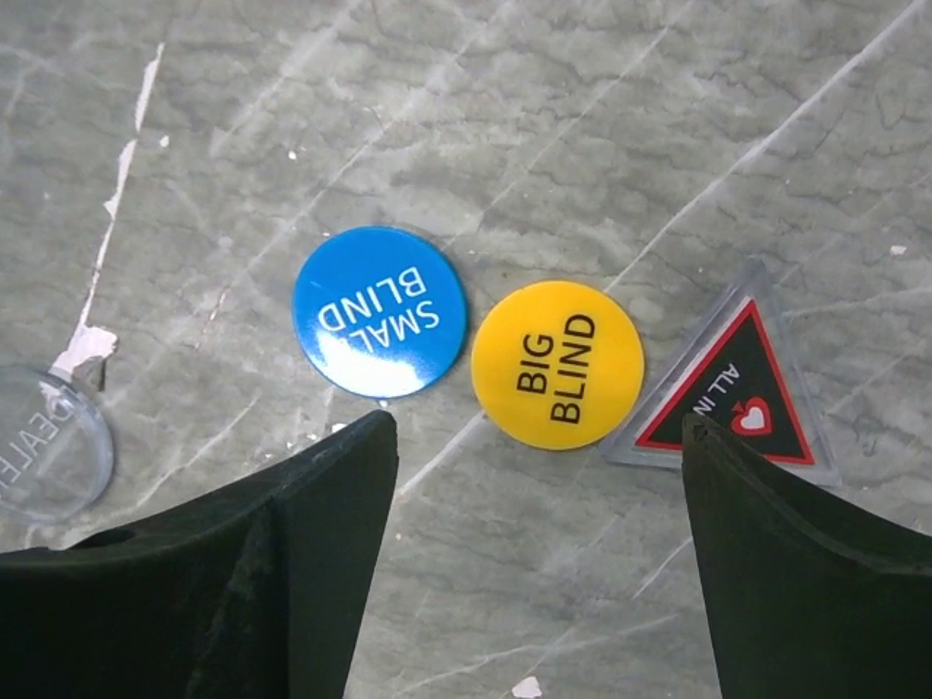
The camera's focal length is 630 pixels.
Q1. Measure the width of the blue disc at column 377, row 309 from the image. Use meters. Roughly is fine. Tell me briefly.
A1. Close to 0.05 m.

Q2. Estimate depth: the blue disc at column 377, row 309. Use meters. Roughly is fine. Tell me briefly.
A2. Roughly 0.18 m.

